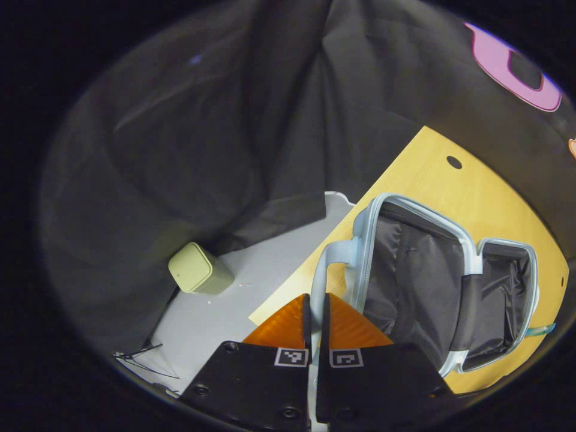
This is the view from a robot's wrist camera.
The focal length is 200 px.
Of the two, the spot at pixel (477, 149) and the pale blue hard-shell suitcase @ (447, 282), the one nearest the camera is the pale blue hard-shell suitcase @ (447, 282).
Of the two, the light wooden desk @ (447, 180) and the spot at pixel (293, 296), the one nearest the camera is the spot at pixel (293, 296).
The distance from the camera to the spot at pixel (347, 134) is 71.4 centimetres.
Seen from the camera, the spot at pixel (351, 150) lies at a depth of 77.9 centimetres.
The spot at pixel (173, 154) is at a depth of 39.1 centimetres.
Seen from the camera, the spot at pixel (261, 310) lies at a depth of 25.7 centimetres.
